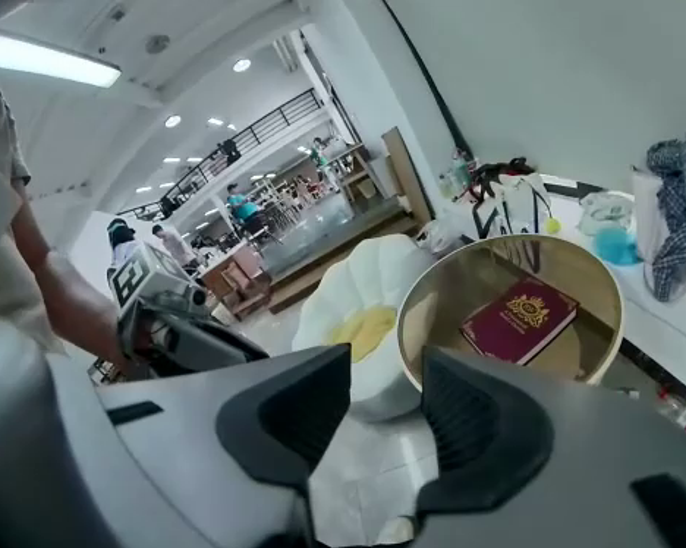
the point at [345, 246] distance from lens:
248 cm
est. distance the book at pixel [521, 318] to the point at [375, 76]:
173 cm
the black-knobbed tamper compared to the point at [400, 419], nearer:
no black-knobbed tamper in view
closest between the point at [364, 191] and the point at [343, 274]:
the point at [343, 274]
